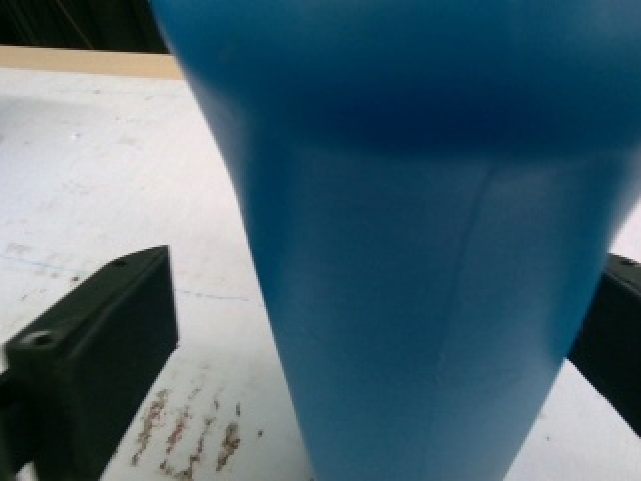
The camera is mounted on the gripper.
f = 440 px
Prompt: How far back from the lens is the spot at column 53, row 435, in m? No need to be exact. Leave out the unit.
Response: 0.06

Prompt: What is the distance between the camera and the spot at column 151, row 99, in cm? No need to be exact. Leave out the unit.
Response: 35

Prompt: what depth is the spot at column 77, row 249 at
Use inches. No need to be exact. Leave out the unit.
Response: 9

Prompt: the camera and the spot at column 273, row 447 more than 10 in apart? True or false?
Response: false

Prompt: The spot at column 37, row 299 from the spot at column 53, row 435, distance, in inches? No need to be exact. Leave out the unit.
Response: 7

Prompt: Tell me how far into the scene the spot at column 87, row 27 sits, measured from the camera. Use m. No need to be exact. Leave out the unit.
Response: 1.83

